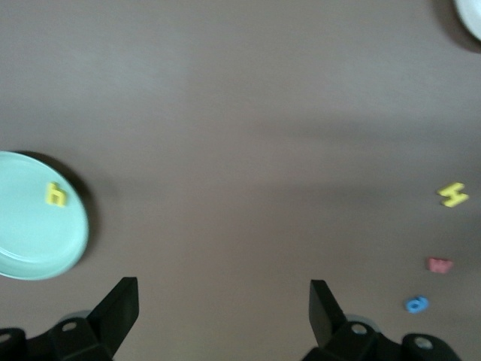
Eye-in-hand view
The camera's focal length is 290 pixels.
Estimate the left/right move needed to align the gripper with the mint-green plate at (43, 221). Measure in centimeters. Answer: left: 29.4
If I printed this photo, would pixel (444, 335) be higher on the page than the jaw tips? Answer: no
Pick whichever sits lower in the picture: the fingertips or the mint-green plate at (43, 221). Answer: the fingertips
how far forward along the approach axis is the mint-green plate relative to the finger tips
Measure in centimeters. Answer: 27.5
